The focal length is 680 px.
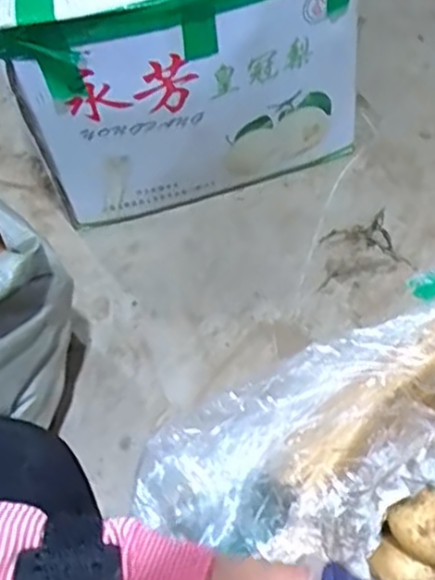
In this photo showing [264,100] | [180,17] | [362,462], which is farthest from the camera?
[264,100]

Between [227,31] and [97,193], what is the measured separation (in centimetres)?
30.8

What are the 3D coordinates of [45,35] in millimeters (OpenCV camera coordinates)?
(-203, -300, 799)

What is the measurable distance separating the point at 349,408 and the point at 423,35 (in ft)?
3.572

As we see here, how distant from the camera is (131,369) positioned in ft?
2.896

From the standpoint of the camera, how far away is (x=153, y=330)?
3.027 ft

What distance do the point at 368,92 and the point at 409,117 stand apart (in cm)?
11.6

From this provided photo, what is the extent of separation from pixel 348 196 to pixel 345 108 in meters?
0.136

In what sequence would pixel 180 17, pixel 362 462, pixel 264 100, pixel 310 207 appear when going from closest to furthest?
pixel 362 462 < pixel 180 17 < pixel 264 100 < pixel 310 207

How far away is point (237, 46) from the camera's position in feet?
2.748

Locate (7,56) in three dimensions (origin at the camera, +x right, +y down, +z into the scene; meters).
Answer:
(-0.253, -0.281, 0.823)

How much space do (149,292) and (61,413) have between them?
0.195 m

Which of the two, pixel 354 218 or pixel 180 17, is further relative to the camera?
pixel 354 218

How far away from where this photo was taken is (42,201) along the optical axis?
3.460 ft

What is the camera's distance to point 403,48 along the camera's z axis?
50.73 inches

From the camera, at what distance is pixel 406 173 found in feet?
3.483

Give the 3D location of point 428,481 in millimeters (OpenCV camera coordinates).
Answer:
(175, 158, 571)

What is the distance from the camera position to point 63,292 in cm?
73.6

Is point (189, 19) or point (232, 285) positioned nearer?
point (189, 19)

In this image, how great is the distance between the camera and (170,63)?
82.5 cm

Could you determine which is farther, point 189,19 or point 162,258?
point 162,258

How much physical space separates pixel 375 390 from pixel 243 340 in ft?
1.593

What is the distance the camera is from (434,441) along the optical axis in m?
0.538
